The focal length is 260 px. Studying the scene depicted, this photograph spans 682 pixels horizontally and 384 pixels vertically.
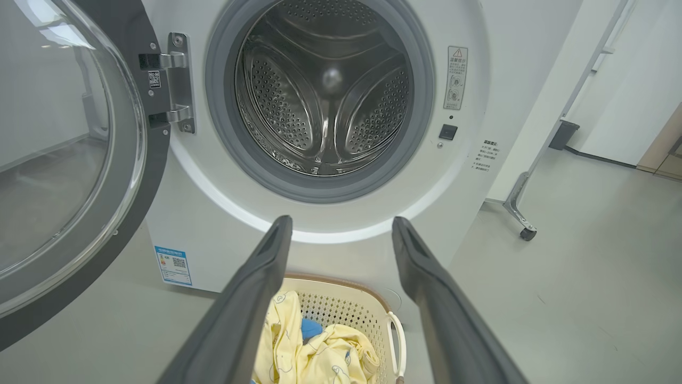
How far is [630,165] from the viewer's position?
264.4 cm

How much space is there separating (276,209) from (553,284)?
953 mm

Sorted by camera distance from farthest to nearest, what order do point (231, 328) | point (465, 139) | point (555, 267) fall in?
point (555, 267) > point (465, 139) > point (231, 328)

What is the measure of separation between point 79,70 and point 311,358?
1.677 feet

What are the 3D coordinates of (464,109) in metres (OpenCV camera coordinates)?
(0.176, -0.108, 0.368)

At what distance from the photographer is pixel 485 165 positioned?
39.3cm

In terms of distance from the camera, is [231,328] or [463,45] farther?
[463,45]

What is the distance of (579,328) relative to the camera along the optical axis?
702 millimetres

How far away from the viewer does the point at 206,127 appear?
15.95 inches

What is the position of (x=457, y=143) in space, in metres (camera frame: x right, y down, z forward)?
(0.176, -0.064, 0.392)

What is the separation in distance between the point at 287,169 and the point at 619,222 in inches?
74.83

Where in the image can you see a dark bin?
(563, 133)

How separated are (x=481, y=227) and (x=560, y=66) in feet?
2.168

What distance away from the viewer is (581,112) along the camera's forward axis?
2.749 m

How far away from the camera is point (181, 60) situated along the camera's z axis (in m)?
0.348

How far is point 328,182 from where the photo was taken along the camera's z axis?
1.494 feet

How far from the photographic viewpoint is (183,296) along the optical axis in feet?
1.910

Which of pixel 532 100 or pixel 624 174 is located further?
pixel 624 174
